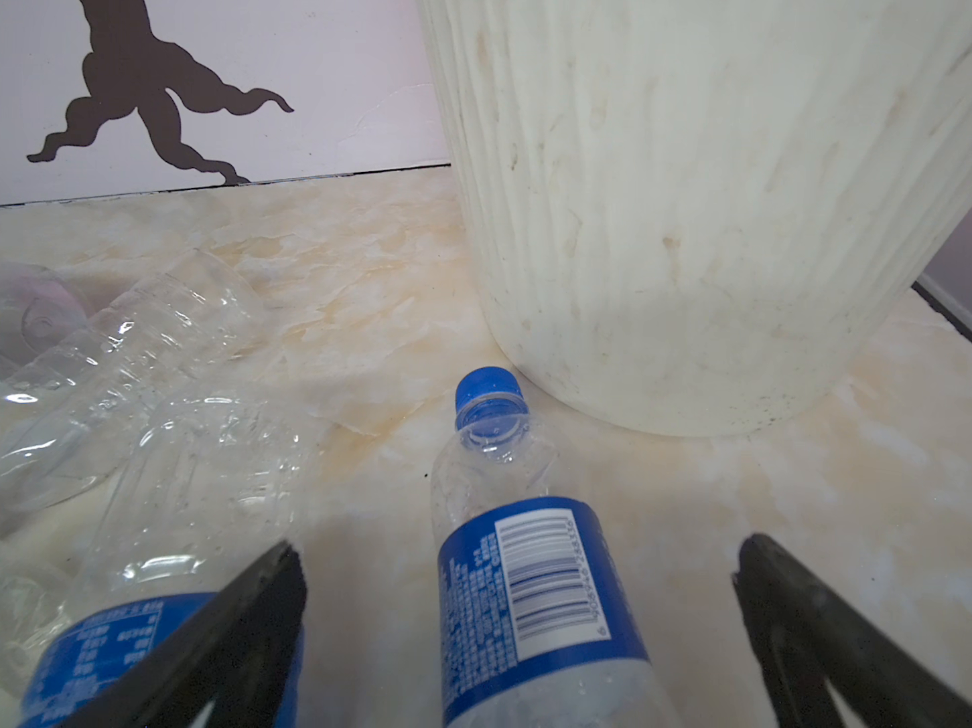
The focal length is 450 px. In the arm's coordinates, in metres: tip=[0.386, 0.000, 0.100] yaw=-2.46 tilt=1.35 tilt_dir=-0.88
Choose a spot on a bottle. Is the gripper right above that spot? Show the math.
Bottle: pixel (544, 648)
Going straight down, the gripper lands at: (531, 630)
Offset right in the image ≈ 0.002 m
Offset up in the image ≈ -0.003 m
Image right, in the arm's axes = (cos(yaw), sin(yaw)) = (cos(-2.46), sin(-2.46)) = (-0.777, -0.630)
Image up, in the arm's axes = (-sin(yaw), cos(yaw)) = (0.630, -0.777)
Move = offset right × image right + offset up × image up = 0.002 × (-0.777, -0.630) + (-0.003) × (0.630, -0.777) = (-0.003, 0.001) m
New position = tip + move = (0.386, 0.000) + (-0.003, 0.001) = (0.383, 0.001) m
Distance to move = √((-0.003)² + 0.001²) = 0.003 m
Lined up (within 0.02 m)? 0.003 < 0.02, so yes
